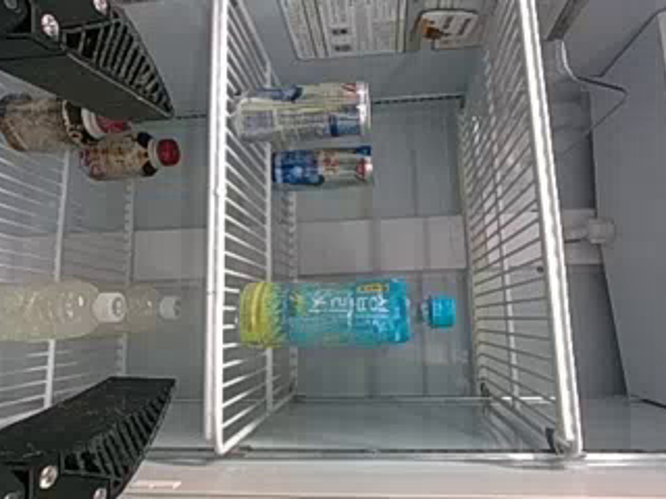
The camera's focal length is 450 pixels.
Q: What distance separates the spot at pixel (323,240) from the camera?
A: ~725 millimeters
Q: Is the spot at pixel (148,30) set back farther from the camera than the spot at pixel (483,329)? Reply YES or NO.
A: NO
Q: Say the depth of the spot at pixel (608,63).
A: ~627 millimeters
Q: What's the camera depth reading for the spot at pixel (463,38)?
A: ~564 millimeters
Q: depth of the spot at pixel (446,339)
A: ~711 millimeters
Q: What is the distance between the spot at pixel (483,329) and the spot at pixel (463,38), measured point to point?
A: ~398 millimeters
